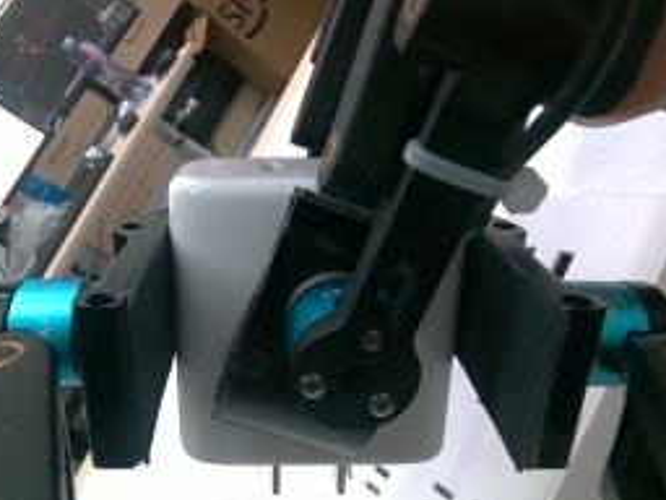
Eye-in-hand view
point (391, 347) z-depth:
8 cm
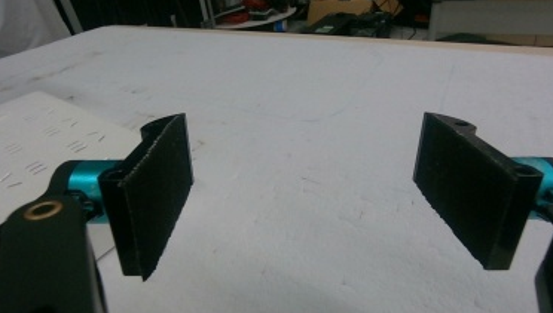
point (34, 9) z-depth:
148 cm
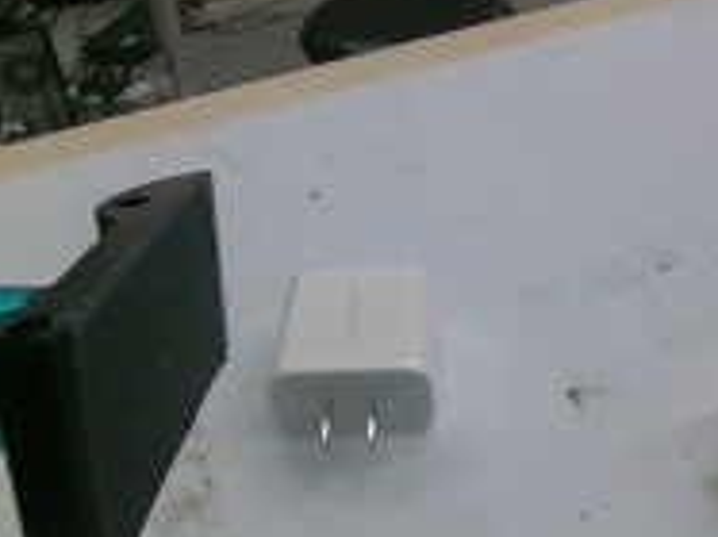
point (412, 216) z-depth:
35 cm
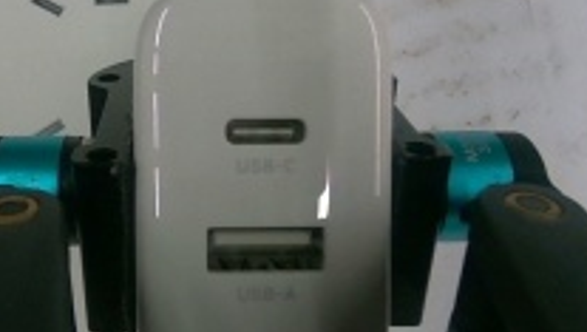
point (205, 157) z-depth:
8 cm
